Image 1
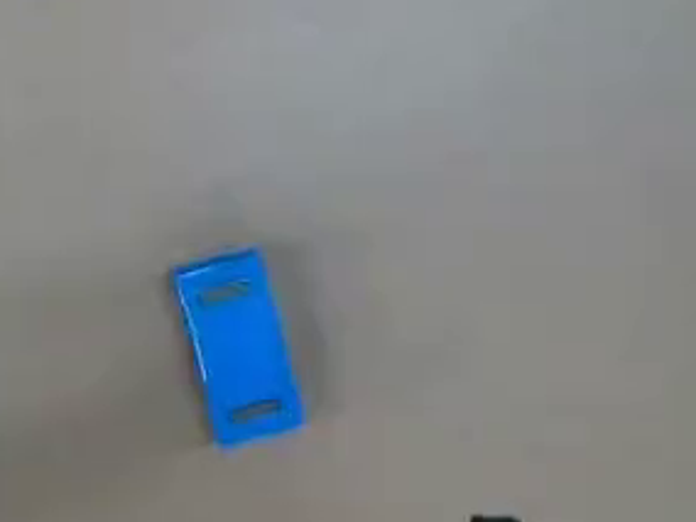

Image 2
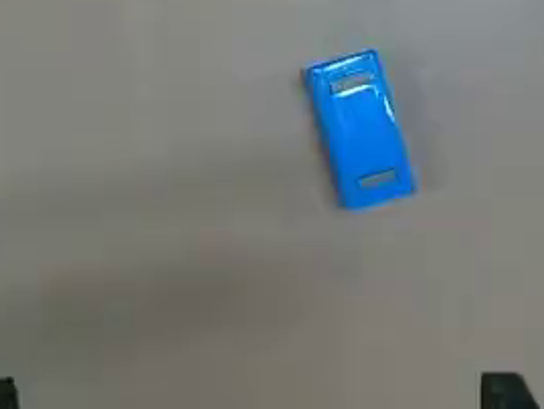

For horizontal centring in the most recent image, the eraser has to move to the left.
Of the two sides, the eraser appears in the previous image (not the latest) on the left.
